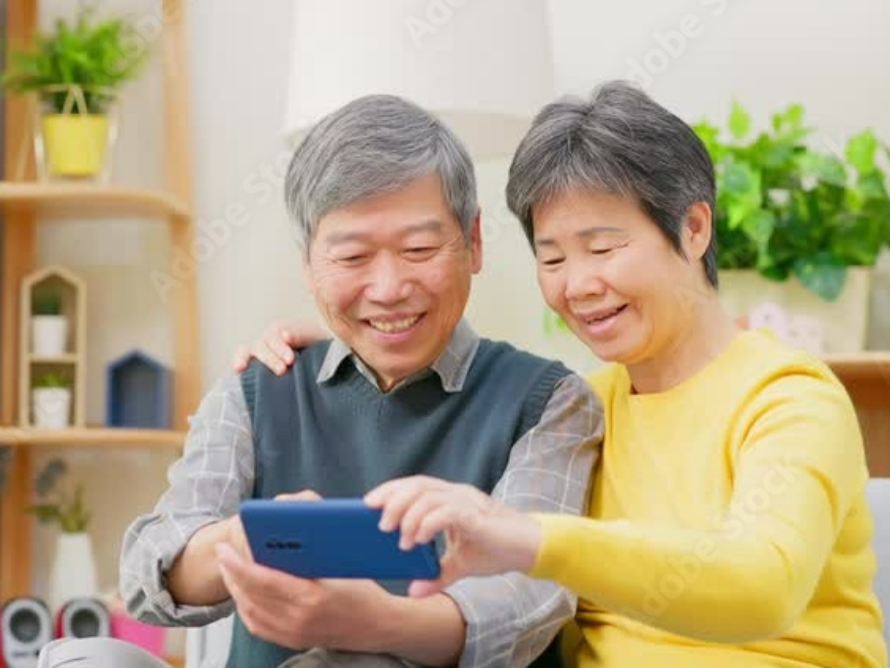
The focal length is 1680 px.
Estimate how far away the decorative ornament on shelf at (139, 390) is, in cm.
305.7
